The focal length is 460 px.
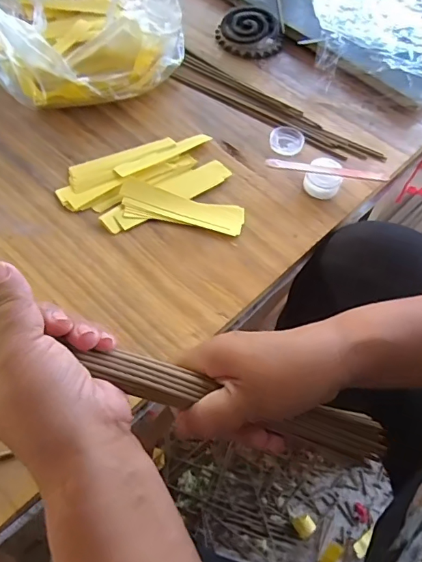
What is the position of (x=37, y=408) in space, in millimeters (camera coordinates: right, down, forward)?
(-79, 58, 211)

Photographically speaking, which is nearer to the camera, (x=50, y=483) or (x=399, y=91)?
(x=50, y=483)

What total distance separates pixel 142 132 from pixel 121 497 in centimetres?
39.2

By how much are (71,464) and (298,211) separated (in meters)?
0.33

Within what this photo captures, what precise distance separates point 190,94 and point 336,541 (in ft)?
2.17

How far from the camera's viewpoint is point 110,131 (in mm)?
501

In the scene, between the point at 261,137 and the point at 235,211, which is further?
the point at 261,137

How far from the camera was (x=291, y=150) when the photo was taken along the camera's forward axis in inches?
19.82

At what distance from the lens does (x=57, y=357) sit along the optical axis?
224 millimetres

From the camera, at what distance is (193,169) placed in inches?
18.78

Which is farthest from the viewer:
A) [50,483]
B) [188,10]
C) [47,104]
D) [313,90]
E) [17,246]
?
[188,10]

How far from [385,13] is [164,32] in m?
0.30

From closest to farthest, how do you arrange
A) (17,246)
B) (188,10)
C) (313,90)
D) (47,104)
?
(17,246) < (47,104) < (313,90) < (188,10)

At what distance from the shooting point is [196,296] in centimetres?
40.4

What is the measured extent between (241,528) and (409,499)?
40.7 centimetres

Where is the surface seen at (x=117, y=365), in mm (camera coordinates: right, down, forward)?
(-52, 47, 258)

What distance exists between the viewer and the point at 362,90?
1.832ft

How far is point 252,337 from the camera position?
0.924ft

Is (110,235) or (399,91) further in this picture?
(399,91)

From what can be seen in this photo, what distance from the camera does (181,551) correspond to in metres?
0.24

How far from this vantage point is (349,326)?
10.80 inches

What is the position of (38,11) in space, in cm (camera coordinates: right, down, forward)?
(-20.5, -32.0, 54.7)

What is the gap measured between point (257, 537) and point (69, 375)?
22.84 inches
